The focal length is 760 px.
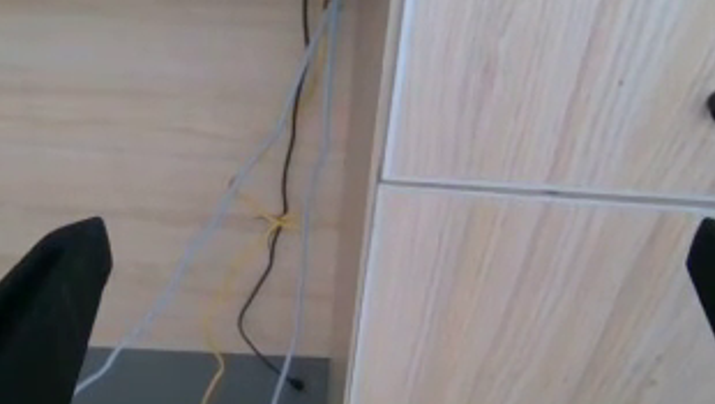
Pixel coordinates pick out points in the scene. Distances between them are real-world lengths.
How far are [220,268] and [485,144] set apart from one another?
0.884 metres

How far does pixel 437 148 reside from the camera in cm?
38.4

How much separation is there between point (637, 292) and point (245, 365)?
0.963 metres

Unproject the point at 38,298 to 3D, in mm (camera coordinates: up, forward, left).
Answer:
(-14, 106, 44)

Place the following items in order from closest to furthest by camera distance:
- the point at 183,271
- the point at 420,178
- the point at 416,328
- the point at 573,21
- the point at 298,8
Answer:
the point at 573,21 < the point at 420,178 < the point at 416,328 < the point at 298,8 < the point at 183,271

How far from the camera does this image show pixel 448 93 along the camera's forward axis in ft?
1.187

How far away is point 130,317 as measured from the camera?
1296 millimetres

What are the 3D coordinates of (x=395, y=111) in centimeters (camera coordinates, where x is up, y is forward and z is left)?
(4.0, 37.3, -1.8)

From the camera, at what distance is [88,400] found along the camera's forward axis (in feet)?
4.154

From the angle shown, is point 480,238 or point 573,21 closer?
point 573,21

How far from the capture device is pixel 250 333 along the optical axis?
4.294 ft

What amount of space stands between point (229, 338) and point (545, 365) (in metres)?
0.894

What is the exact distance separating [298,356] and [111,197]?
430 mm

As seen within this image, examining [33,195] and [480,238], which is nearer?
[480,238]

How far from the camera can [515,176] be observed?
394 millimetres

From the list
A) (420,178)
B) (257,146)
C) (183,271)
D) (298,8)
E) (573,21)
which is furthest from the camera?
(183,271)

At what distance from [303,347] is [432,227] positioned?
94.4 cm

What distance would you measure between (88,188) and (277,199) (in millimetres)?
269

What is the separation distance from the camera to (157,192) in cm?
111.4

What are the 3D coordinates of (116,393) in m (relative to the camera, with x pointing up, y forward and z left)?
(-0.324, 1.277, 0.400)

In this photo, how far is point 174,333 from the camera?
1319mm

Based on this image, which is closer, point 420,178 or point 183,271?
point 420,178

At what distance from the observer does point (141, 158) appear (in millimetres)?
1073
